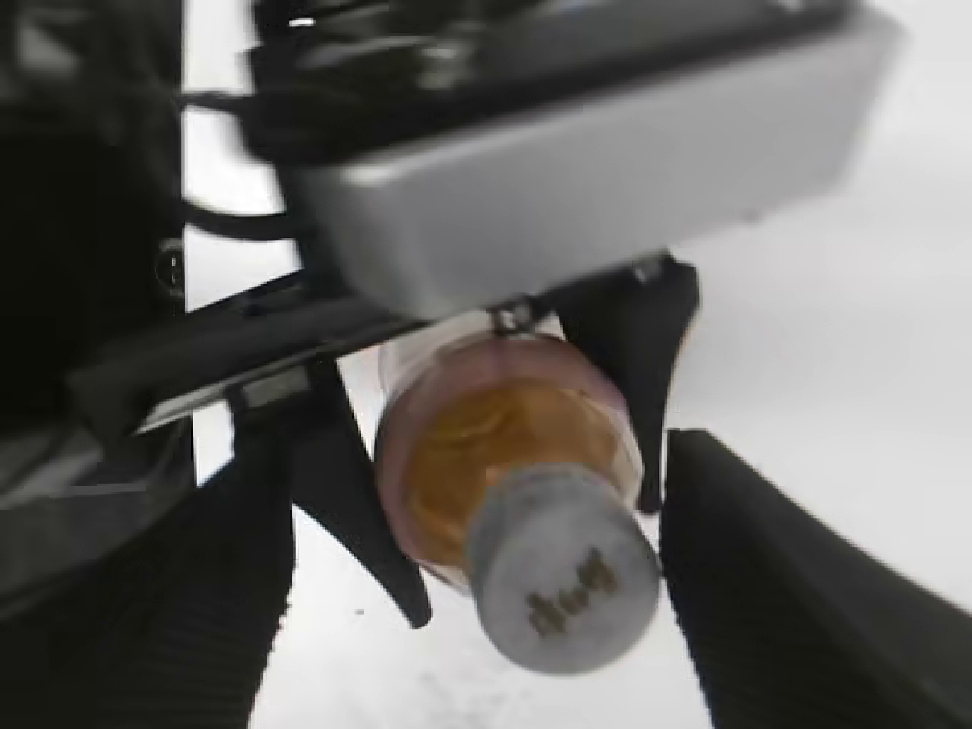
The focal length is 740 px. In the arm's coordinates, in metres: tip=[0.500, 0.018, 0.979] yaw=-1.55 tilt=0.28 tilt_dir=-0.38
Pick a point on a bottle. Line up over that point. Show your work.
Bottle: at (486, 441)
Going straight down, the gripper lands at: (482, 493)
Offset right in the image: about 0.003 m
Offset up in the image: about 0.002 m
Image right, in the arm's axes = (cos(yaw), sin(yaw)) = (cos(-1.55), sin(-1.55)) = (0.021, -1.000)
Image up, in the arm's axes = (-sin(yaw), cos(yaw)) = (1.000, 0.021)
Move = offset right * image right + offset up * image up = 0.003 * (0.021, -1.000) + 0.002 * (1.000, 0.021) = (0.002, -0.003) m
New position = tip + move = (0.500, 0.018) + (0.002, -0.003) = (0.502, 0.015) m
Distance to move = sqrt(0.002^2 + (-0.003)^2) = 0.004 m
Already lined up (within 0.02 m)? 0.004 < 0.02, so yes
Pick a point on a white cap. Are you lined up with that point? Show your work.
White cap: at (562, 585)
Going straight down, the gripper lands at: (482, 493)
Offset right in the image: about 0.010 m
Offset up in the image: about -0.008 m
Image right, in the arm's axes = (cos(yaw), sin(yaw)) = (cos(-1.55), sin(-1.55)) = (0.021, -1.000)
Image up, in the arm's axes = (-sin(yaw), cos(yaw)) = (1.000, 0.021)
Move = offset right * image right + offset up * image up = 0.010 * (0.021, -1.000) + (-0.008) * (1.000, 0.021) = (-0.008, -0.010) m
New position = tip + move = (0.500, 0.018) + (-0.008, -0.010) = (0.492, 0.008) m
Distance to move = sqrt((-0.008)^2 + (-0.010)^2) = 0.013 m
Lined up (within 0.02 m)? 0.013 < 0.02, so yes
